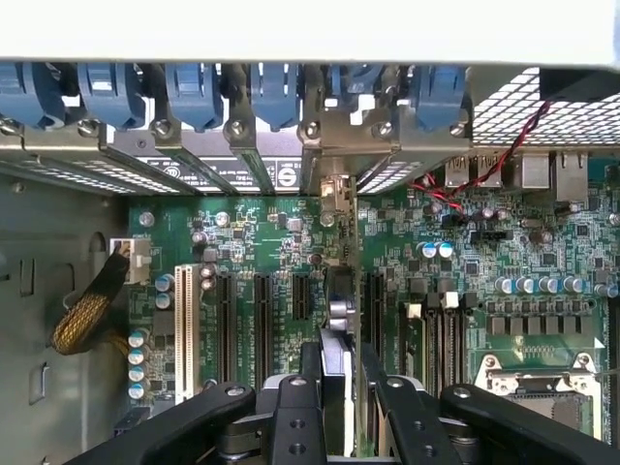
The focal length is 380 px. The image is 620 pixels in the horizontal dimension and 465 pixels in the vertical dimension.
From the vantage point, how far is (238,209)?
0.697 ft

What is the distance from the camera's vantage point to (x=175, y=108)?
3.65 inches

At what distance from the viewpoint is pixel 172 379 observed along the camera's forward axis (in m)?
0.208

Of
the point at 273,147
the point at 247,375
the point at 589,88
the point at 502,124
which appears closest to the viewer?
the point at 589,88

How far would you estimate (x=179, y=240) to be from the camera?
8.31 inches

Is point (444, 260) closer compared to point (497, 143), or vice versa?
point (497, 143)

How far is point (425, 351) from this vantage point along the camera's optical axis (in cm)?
21.3

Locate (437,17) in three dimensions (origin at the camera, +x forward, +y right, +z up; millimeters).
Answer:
(64, 22, 37)

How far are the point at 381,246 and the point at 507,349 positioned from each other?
9.4 cm

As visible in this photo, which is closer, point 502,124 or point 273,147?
point 273,147

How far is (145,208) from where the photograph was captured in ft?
0.693

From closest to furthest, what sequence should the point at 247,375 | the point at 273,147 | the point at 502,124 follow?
1. the point at 273,147
2. the point at 502,124
3. the point at 247,375

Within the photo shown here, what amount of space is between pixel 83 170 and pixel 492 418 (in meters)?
0.144

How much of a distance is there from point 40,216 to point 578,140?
237 mm

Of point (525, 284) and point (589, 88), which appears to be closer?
point (589, 88)

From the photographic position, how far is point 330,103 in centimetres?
10.4

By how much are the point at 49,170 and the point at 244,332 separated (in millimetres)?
124

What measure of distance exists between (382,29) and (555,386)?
232 mm

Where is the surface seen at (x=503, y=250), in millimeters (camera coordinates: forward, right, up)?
(218, 111, -8)

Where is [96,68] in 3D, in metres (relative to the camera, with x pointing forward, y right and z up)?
(0.087, -0.049, 0.039)

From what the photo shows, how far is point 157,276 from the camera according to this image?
21.0cm

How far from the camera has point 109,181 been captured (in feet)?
0.521

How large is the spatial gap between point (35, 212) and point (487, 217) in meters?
0.213
